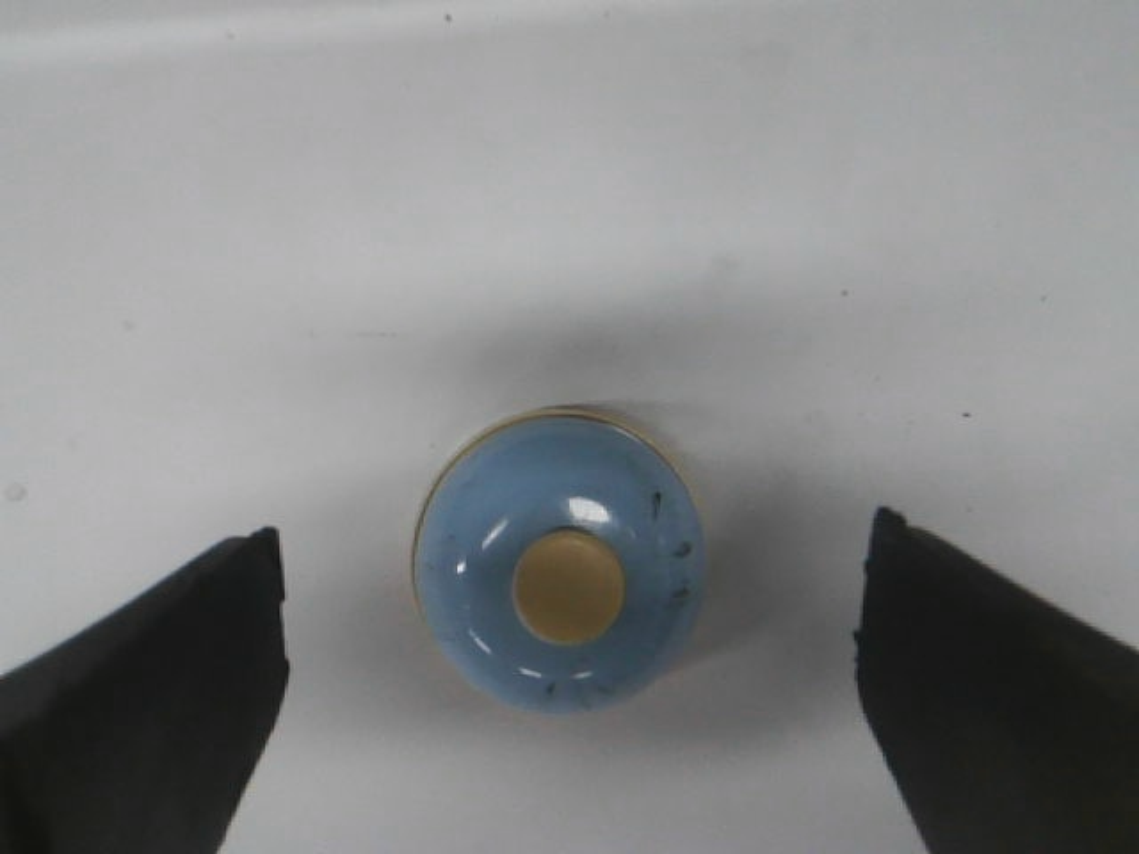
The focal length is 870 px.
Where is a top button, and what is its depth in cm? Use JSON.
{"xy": [566, 589], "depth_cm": 15.5}
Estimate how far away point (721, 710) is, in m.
0.198
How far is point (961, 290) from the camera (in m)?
0.207
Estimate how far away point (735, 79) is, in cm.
20.9
